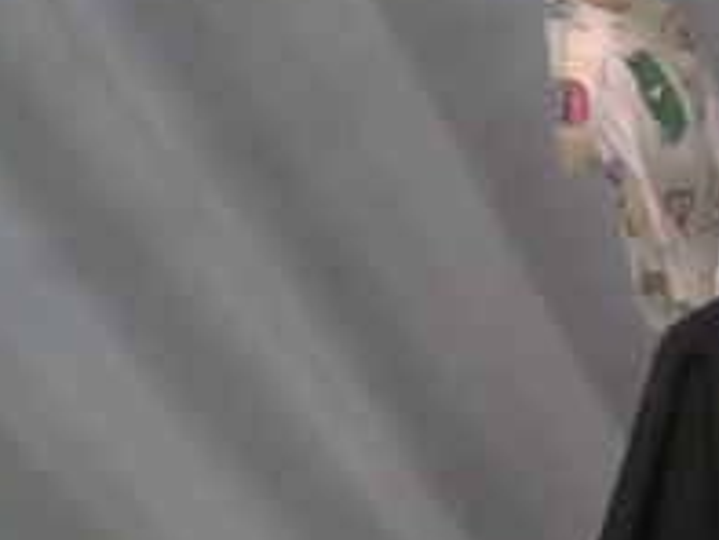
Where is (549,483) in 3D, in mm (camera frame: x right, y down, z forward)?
(238, 268, 1468)

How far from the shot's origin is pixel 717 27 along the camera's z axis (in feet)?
4.28

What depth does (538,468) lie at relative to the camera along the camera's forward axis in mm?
1458

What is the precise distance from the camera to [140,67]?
122.2 cm

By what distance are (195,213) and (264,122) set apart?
0.12 m

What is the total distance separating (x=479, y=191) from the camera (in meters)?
1.33

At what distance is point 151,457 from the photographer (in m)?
1.35

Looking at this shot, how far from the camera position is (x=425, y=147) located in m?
1.30

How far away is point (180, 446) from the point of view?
1.35 meters

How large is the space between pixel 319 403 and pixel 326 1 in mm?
434

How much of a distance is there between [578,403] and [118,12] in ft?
2.17

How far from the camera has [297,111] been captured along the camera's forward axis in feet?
4.15

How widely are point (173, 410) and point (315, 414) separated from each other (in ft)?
0.49

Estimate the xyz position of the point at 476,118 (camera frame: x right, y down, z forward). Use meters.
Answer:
(0.130, -0.162, 1.300)

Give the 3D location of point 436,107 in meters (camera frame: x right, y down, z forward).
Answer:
(0.087, -0.171, 1.290)

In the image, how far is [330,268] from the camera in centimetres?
132.0
